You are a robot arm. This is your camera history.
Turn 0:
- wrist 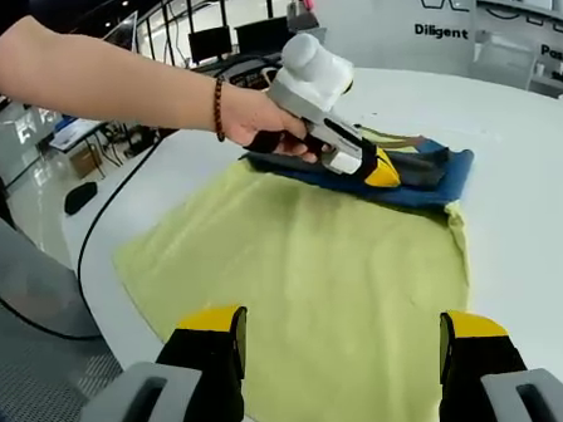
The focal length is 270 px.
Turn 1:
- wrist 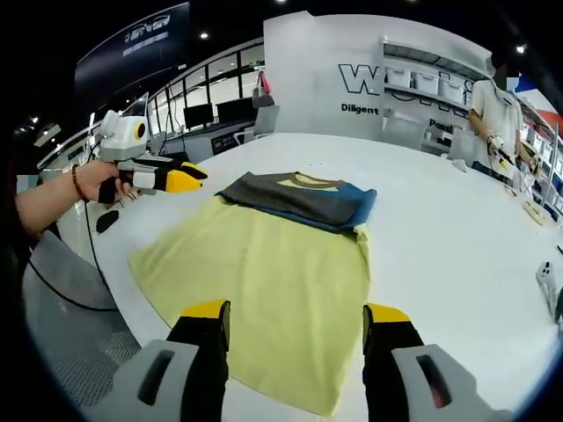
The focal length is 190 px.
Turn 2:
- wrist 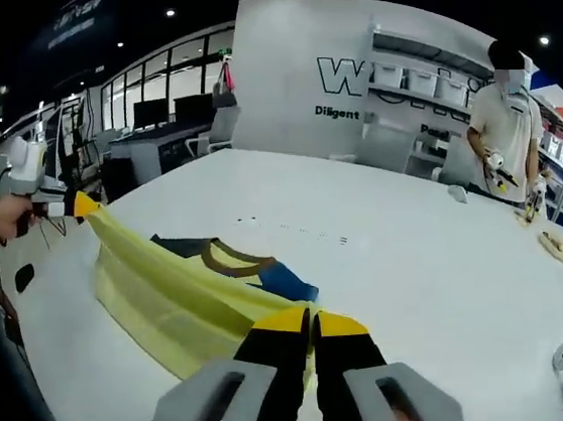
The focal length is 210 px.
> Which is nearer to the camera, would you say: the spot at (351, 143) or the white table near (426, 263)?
Between the white table near (426, 263) and the spot at (351, 143), the nearer to the camera turns out to be the white table near (426, 263).
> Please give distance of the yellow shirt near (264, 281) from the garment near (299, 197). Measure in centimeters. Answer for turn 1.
As the crow flies, the yellow shirt near (264, 281) to the garment near (299, 197) is 18.9 cm.
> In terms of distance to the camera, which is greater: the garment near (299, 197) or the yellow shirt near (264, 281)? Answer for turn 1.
For the garment near (299, 197) versus the yellow shirt near (264, 281), the deeper object is the garment.
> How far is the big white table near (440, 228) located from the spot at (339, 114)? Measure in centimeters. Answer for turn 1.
Going straight from the big white table near (440, 228) to the spot at (339, 114) covers 254.1 cm.
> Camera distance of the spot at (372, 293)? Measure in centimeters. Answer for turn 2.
The z-distance from the camera to the spot at (372, 293) is 28.2 cm.
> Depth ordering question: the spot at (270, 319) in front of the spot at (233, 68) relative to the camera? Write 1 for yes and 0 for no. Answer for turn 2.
1
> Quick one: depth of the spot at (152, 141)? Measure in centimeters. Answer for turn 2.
Measured from the camera, the spot at (152, 141) is 177.0 cm away.
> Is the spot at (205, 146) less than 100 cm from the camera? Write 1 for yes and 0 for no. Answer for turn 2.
0
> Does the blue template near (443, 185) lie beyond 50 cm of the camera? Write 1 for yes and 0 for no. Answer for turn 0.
0
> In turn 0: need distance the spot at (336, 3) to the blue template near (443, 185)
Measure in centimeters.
The spot at (336, 3) and the blue template near (443, 185) sit about 271.9 cm from each other.
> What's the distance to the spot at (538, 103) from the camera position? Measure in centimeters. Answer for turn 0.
The spot at (538, 103) sits 47.6 cm from the camera.
